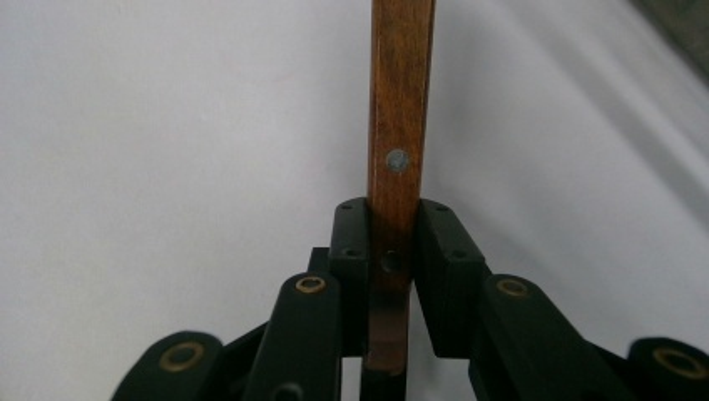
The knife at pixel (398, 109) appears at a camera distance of 0.079m.
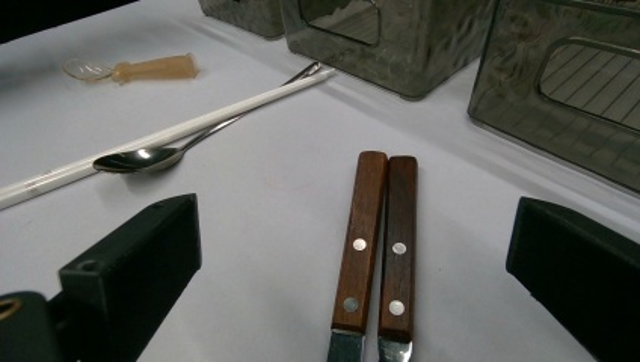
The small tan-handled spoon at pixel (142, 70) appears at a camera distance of 0.297m.
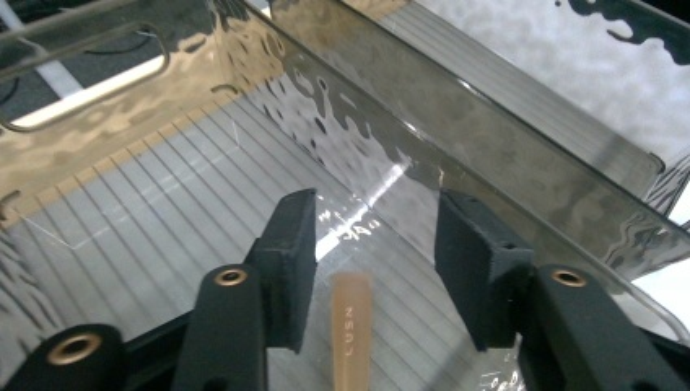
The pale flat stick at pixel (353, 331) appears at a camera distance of 0.168m.
